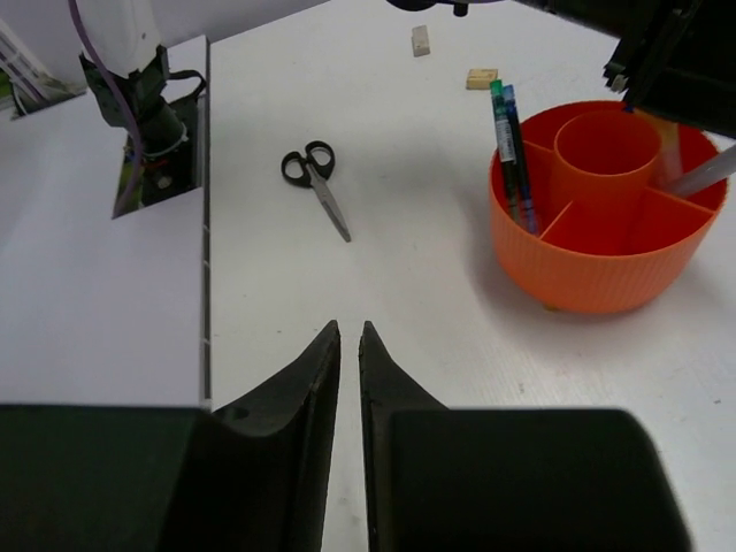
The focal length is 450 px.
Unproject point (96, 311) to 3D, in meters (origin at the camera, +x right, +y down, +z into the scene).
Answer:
(-0.290, 0.030, 0.476)

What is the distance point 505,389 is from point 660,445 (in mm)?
102

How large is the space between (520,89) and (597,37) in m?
0.124

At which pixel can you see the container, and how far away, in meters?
(604, 246), 0.328 meters

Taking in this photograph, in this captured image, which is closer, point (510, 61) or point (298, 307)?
point (298, 307)

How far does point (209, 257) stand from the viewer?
488 mm

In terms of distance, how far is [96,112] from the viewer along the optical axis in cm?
72.4

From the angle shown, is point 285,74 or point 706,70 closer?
point 706,70

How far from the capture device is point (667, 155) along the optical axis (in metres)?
0.282

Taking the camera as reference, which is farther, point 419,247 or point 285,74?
point 285,74

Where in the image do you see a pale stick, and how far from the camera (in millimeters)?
[704,173], 276 millimeters

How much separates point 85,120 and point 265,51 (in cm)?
31.1

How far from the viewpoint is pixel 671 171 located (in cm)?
28.8

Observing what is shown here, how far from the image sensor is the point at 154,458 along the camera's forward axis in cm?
3.3

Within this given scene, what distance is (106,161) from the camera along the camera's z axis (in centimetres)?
63.5

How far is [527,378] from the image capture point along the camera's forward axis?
0.333m

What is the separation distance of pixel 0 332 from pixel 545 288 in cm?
56.2

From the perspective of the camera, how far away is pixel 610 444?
3.2cm

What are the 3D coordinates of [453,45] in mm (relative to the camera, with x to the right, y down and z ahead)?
(113, -314, 591)
